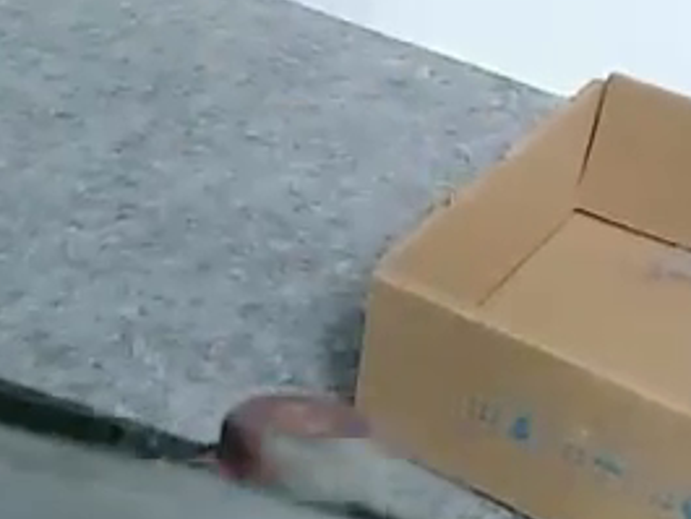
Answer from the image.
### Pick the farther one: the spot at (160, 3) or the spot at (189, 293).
The spot at (160, 3).

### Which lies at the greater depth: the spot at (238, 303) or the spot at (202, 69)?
The spot at (202, 69).

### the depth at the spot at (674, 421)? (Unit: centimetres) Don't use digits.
Twenty-five centimetres.

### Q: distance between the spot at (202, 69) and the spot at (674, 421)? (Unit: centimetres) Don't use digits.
Twenty-nine centimetres.

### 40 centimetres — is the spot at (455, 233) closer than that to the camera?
Yep.

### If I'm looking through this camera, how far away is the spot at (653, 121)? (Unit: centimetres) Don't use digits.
Thirty-eight centimetres.

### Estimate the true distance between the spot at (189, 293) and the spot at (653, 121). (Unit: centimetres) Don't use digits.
Sixteen centimetres.

